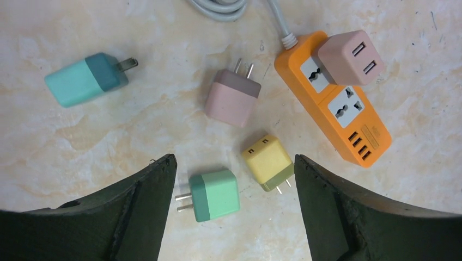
From the image, the width of the yellow plug at pixel x=268, y=161 is estimated at 4.0cm.
Relative to the camera, the green plug at pixel x=214, y=194 sits at a depth of 22.5cm.
The orange power strip at pixel x=337, y=105 and the green plug at pixel x=214, y=194 are 15.1cm apart.
The yellow plug at pixel x=268, y=161 and the pink plug at pixel x=235, y=91 are 7.8cm apart.
